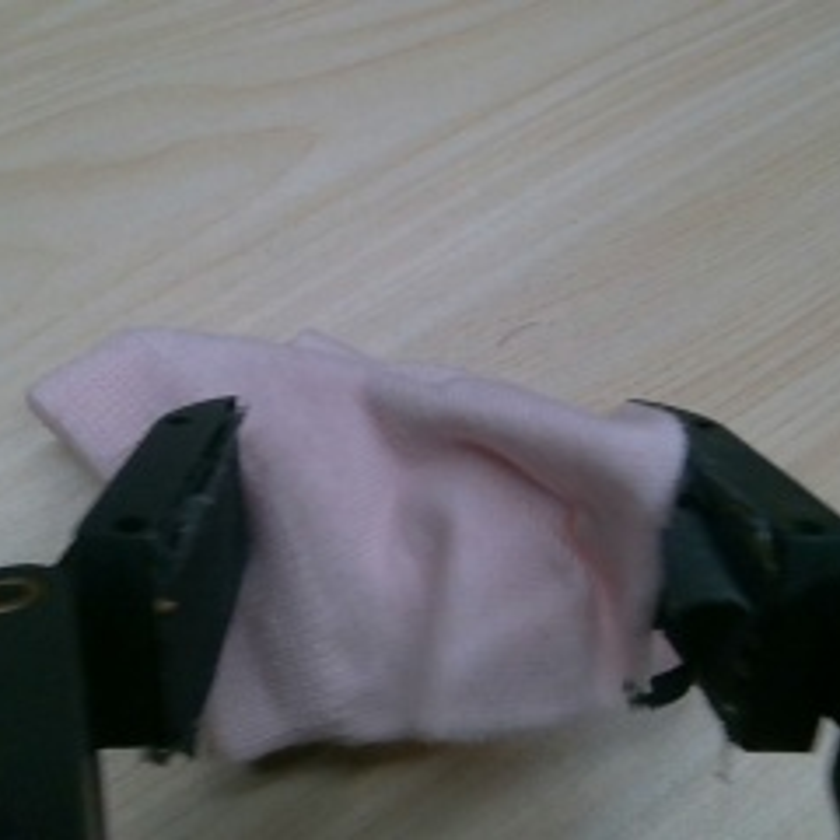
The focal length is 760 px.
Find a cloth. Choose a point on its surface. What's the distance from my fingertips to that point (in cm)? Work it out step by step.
Where the fingertips would meet: at (432, 470), depth ≈ 11.4 cm
Cloth: at (456, 502), depth ≈ 8.5 cm
Forward = object depth − fingertip depth = 8.5 − 11.4 = -2.9 cm
Right of the fingertips ≈ 0.0 cm
Down from the fingertips ≈ 0.2 cm
Distance = √(forward² + right² + down²) = √((-2.9)² + 0.0² + 0.2²) = 2.9 cm
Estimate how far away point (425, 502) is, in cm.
8.6
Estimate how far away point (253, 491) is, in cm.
9.0
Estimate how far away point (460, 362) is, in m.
0.137
